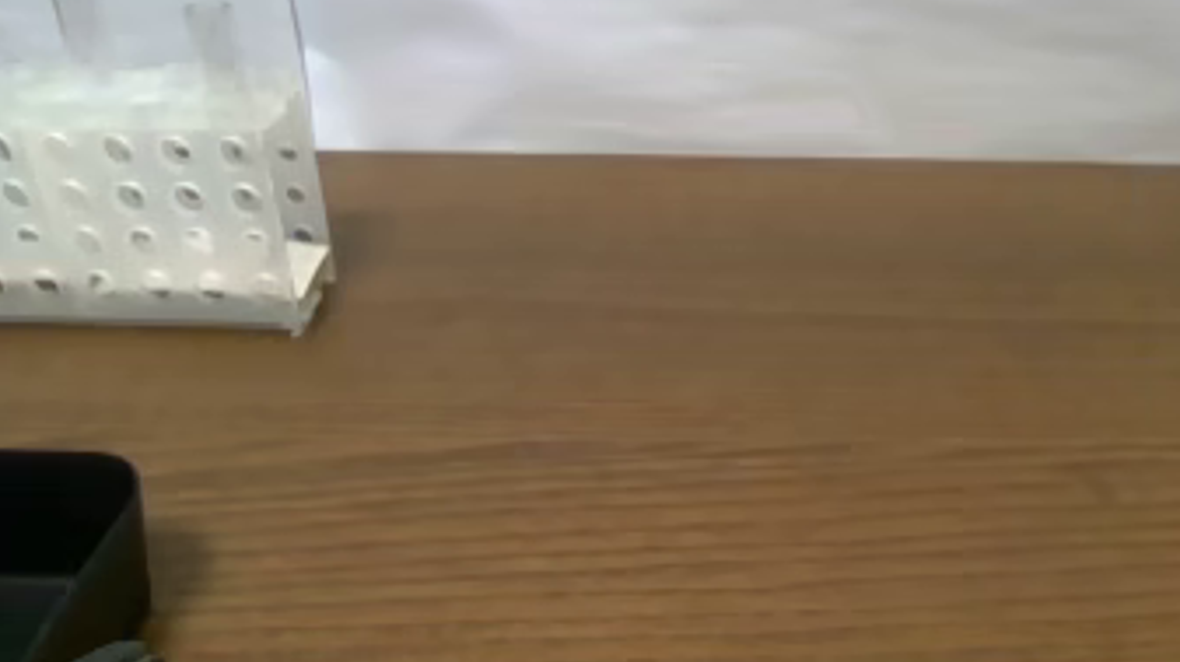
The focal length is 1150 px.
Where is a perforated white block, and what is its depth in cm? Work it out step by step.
Pixel: (57, 197)
Endpoints: (55, 320), (59, 74)
Size in pixels = √((59 - 55)² + (320 - 74)²) = 246 px
Physical size ≈ 9.7 cm
Depth = focal length · physical size / size in pixels = 1150 · 9.7 / 246 = 45.3 cm
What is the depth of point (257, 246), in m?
0.45
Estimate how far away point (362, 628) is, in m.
0.33
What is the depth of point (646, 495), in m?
0.39
